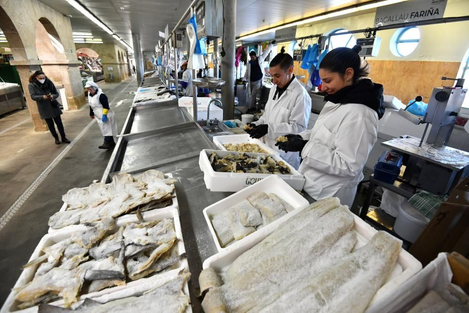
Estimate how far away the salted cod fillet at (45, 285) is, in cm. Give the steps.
Edges: (17, 292), (78, 294)
Physical size ≈ 23.9 cm
Size in the image = sqrt((78 - 17)^2 + (294 - 292)^2) = 61 px
Focal length ≈ 220 px
Distance from the camera = focal length * physical size / size in the image = 220 * 23.9 / 61 = 86.2 cm
